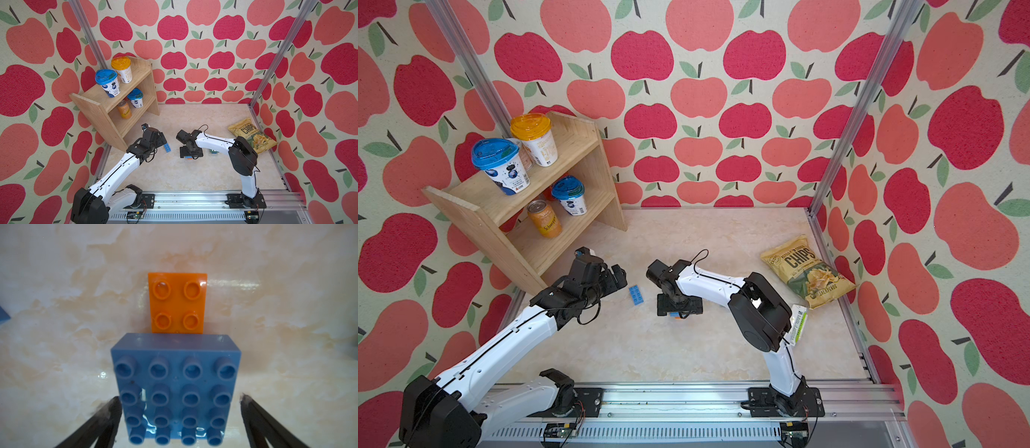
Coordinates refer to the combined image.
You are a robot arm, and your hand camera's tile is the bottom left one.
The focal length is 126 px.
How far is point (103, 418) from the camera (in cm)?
7.9
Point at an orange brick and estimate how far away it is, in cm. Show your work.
Location: (177, 303)
Edge pixels: (150, 302), (205, 303)
Apparent span = sqrt((205 - 150)^2 + (303 - 302)^2) = 55 px
Real span ≈ 3.3 cm
Depth = focal length * real span / apparent span = 126 * 3.3 / 55 = 7.6 cm
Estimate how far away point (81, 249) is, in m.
0.08
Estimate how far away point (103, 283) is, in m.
0.09
